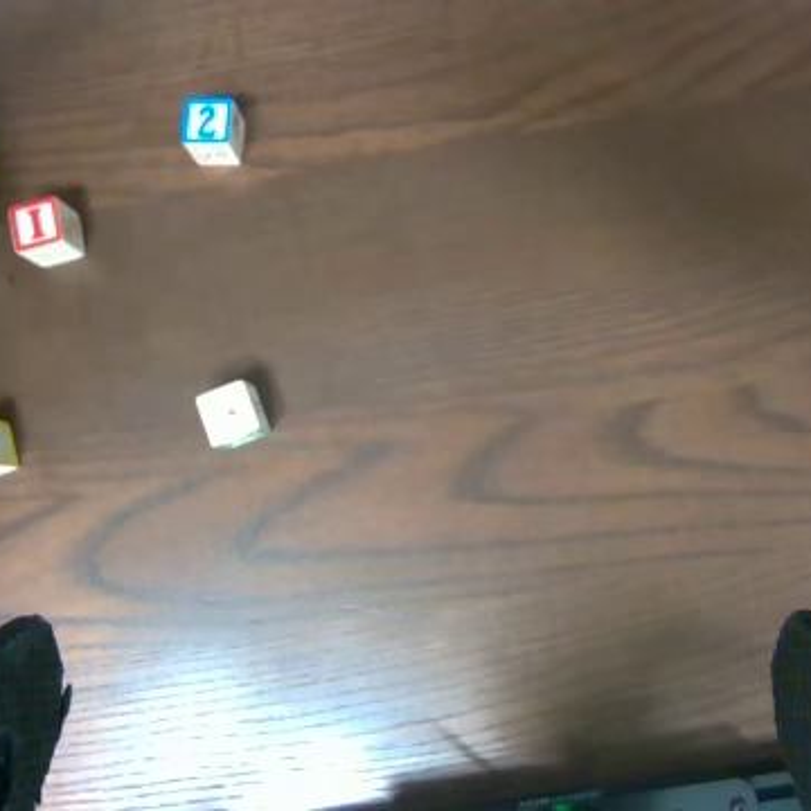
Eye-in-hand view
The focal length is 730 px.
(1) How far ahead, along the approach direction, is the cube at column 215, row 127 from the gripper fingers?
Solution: 39.4 cm in the pointing direction.
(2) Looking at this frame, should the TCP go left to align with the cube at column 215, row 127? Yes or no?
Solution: Yes
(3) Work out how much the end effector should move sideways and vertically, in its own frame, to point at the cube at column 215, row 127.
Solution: Shift 11.7 cm left and 3.9 cm up.
